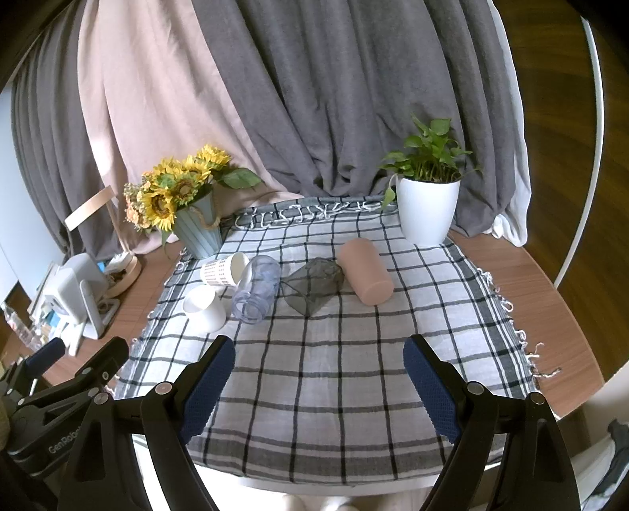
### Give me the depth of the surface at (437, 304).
Looking through the camera, the surface at (437, 304) is about 36.3 cm away.

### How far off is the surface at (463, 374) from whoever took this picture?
The distance from the camera to the surface at (463, 374) is 25.6 cm.

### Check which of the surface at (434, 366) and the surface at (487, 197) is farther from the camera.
Between the surface at (434, 366) and the surface at (487, 197), the greater distance from the camera belongs to the surface at (487, 197).

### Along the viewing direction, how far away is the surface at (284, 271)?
The surface at (284, 271) sits 49.8 cm from the camera.

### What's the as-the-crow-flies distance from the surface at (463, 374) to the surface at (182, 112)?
The surface at (182, 112) lies at a distance from the surface at (463, 374) of about 79.6 cm.

